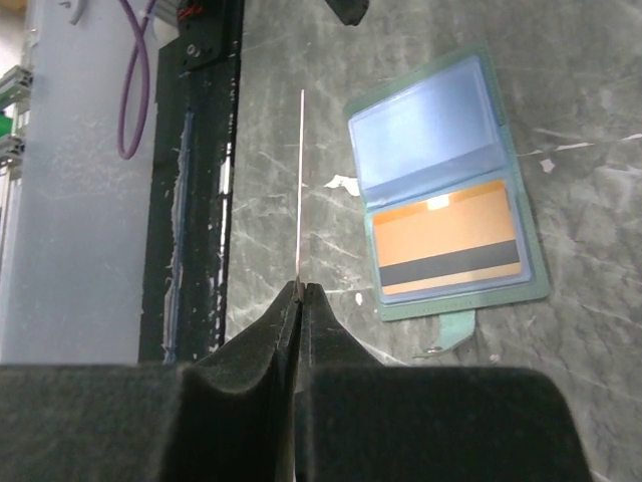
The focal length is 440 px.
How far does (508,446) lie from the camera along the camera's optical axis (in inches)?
1.17

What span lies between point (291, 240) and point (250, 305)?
0.07 meters

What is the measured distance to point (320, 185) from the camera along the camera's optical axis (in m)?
0.33

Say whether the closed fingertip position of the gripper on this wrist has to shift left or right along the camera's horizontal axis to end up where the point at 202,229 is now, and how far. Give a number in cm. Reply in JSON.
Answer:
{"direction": "left", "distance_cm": 10.6}

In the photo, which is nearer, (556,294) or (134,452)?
(134,452)

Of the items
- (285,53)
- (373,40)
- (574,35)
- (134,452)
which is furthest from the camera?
(285,53)

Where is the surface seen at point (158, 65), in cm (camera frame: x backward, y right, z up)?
(-48.6, -18.3, 19.7)

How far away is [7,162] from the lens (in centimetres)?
72.4

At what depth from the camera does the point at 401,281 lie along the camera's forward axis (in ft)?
0.90

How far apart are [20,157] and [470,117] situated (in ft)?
2.45

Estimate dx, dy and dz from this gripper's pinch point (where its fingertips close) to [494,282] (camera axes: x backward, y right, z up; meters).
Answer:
(-0.093, 0.103, -0.005)

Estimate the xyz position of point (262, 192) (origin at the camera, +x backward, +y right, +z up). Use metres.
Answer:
(-0.370, -0.050, 0.041)

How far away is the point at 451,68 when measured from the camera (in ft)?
0.88

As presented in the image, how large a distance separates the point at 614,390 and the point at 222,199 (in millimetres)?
320

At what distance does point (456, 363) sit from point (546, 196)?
0.11 meters

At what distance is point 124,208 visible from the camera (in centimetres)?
49.3

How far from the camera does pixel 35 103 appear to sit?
27.65 inches

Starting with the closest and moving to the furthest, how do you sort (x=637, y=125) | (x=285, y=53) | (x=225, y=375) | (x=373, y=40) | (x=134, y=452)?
(x=134, y=452) < (x=225, y=375) < (x=637, y=125) < (x=373, y=40) < (x=285, y=53)

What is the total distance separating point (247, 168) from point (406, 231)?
0.17 m

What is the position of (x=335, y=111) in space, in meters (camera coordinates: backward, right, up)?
(-0.334, 0.011, 0.099)

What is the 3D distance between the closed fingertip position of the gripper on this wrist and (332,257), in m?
0.17

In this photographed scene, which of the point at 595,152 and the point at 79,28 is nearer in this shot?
the point at 595,152

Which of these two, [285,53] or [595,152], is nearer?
[595,152]

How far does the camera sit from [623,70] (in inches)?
8.83

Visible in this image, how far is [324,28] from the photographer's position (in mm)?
352

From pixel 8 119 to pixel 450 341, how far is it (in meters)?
0.88

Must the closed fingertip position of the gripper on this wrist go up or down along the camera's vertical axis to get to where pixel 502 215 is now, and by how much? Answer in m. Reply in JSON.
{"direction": "up", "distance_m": 0.032}
